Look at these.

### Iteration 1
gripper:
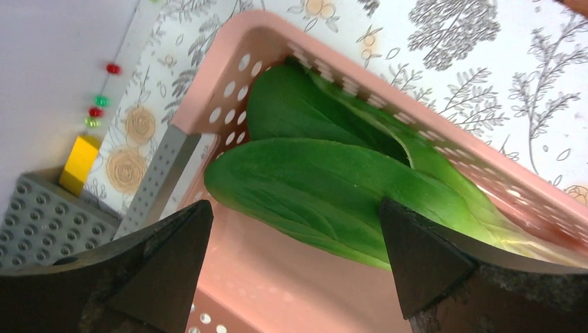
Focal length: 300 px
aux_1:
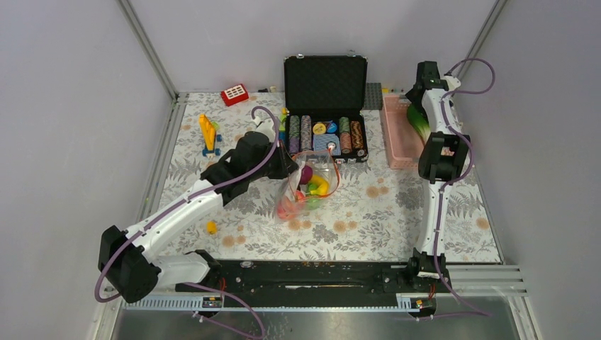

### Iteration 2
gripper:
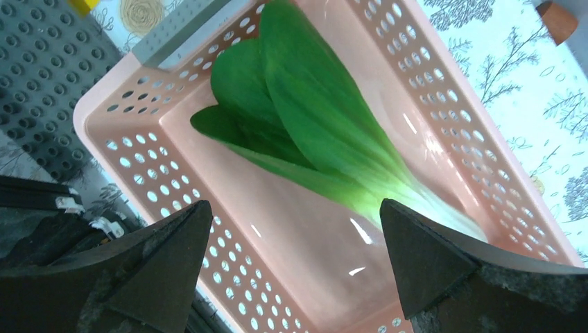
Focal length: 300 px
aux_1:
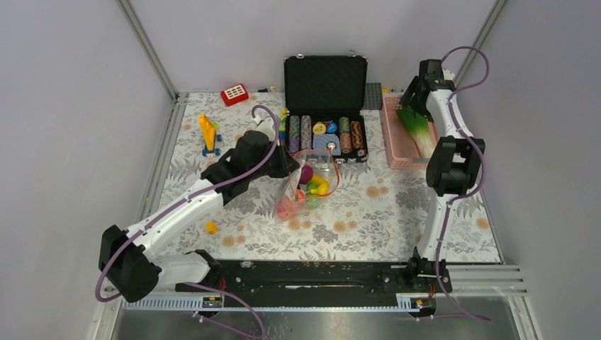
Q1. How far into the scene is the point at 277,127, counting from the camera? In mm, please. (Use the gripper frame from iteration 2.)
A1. 205

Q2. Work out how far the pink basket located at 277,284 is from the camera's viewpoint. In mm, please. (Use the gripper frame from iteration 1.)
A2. 232

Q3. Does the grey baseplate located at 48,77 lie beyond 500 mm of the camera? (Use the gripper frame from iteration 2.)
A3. no

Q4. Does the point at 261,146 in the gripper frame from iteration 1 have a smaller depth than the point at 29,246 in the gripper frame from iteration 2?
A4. yes

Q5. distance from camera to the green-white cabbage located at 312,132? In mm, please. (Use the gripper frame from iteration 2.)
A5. 186

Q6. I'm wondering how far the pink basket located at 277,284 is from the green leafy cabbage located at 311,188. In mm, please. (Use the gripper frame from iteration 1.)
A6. 122

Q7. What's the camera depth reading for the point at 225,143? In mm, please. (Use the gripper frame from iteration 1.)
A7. 181

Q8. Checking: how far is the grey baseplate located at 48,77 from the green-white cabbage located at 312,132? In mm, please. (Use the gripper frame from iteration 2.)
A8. 234

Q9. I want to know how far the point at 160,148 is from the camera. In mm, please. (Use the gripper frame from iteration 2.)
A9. 254

